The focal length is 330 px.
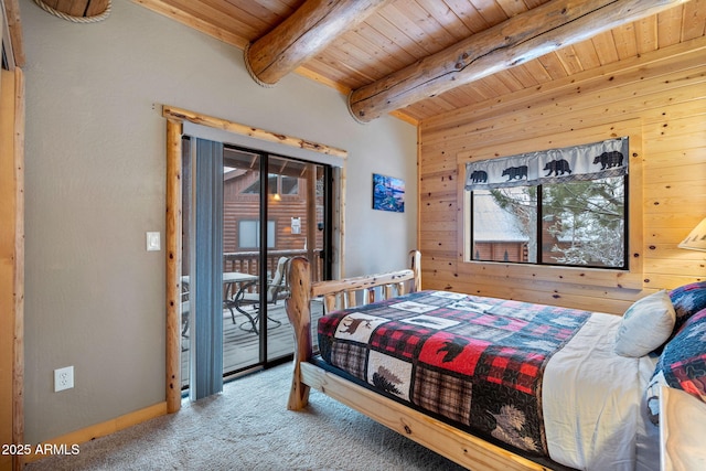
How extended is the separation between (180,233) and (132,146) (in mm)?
614

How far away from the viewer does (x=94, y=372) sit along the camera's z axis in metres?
1.94

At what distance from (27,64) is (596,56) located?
4.04 meters

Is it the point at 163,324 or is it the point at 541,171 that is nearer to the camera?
the point at 163,324

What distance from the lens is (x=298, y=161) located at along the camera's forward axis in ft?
10.4

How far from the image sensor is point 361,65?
3.01 m

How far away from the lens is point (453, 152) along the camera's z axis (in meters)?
3.98

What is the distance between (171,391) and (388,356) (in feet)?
5.02

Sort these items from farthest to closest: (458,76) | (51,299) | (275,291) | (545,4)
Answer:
(275,291) > (458,76) > (545,4) > (51,299)

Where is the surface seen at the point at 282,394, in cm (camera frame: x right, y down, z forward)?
(-53, 119, 246)

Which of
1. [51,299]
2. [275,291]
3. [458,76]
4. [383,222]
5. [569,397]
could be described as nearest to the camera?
[569,397]

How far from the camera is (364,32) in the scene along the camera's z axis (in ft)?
8.27

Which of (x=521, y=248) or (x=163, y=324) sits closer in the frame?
(x=163, y=324)

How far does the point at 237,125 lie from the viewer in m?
2.53

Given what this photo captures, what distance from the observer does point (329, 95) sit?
3.27 meters

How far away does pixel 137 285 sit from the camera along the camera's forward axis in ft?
6.88

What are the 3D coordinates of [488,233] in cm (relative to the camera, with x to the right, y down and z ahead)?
(159, -3, 386)

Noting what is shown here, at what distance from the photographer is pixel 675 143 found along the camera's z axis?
2.64m

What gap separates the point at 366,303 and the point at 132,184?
1845 millimetres

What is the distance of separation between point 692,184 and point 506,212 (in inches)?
58.5

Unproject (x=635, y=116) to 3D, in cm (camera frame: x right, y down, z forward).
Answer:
(244, -103, 282)

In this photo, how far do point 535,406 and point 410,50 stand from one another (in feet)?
8.82

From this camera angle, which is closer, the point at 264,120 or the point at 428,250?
the point at 264,120
